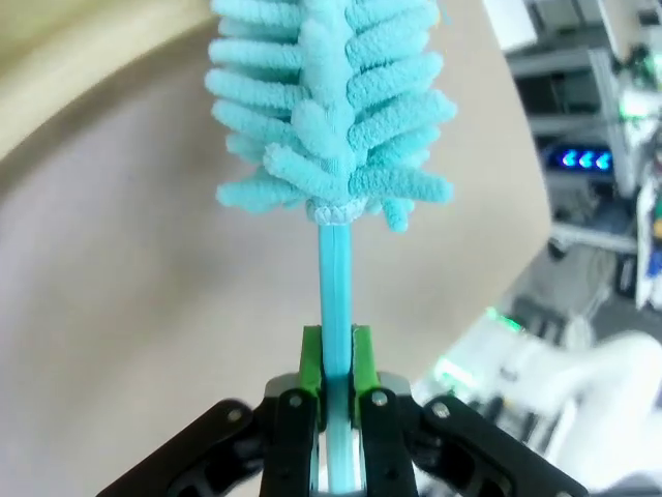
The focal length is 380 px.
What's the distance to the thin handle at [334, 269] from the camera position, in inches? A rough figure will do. Approximately 5 in
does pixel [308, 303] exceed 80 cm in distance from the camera No
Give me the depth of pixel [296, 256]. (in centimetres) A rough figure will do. Approximately 34 cm
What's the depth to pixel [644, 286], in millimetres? Approximately 1266 mm
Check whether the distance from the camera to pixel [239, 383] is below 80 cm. Yes
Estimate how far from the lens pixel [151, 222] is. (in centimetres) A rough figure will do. Approximately 27 cm
